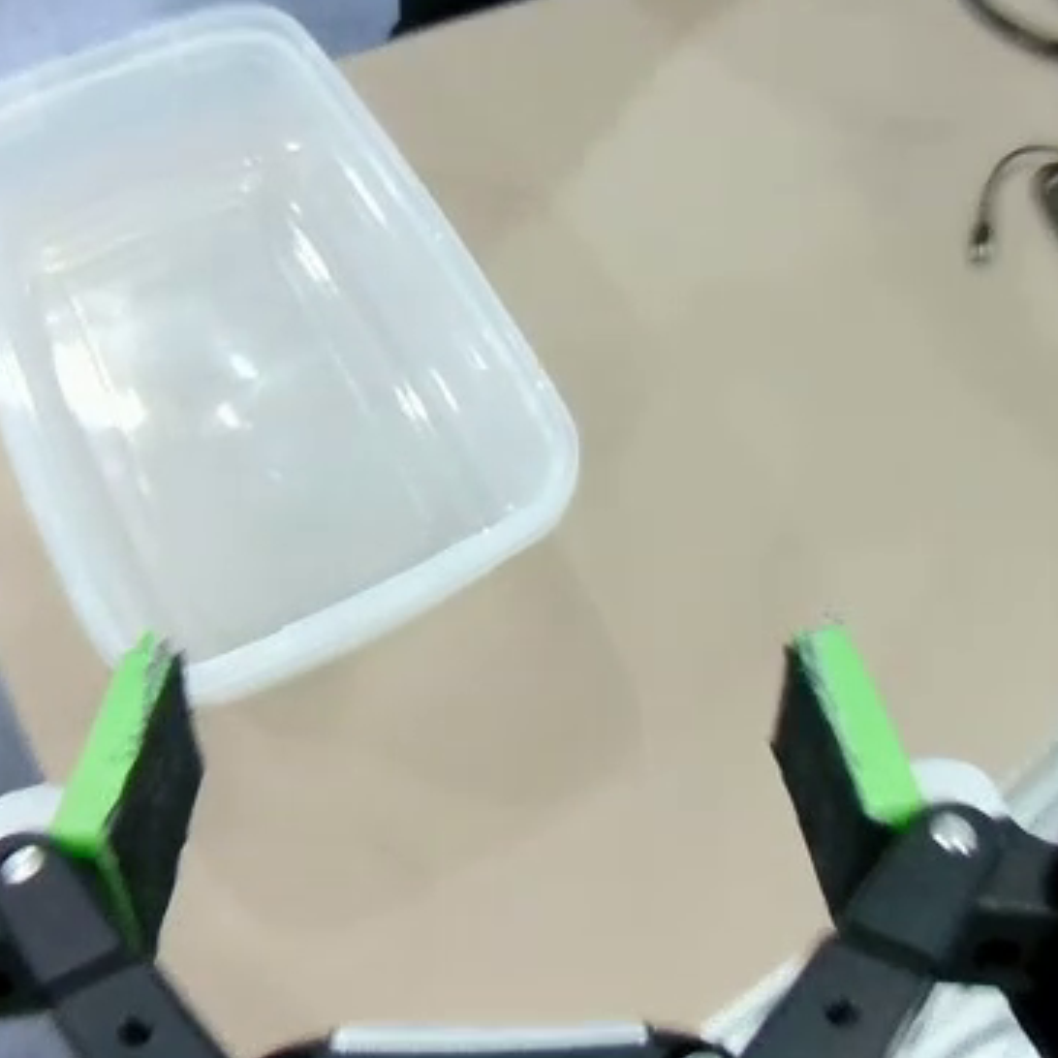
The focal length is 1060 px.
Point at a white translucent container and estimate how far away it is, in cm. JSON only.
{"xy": [280, 414], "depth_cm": 53.3}
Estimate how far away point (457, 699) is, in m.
0.482
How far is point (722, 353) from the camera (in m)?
0.600
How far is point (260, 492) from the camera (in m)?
0.512
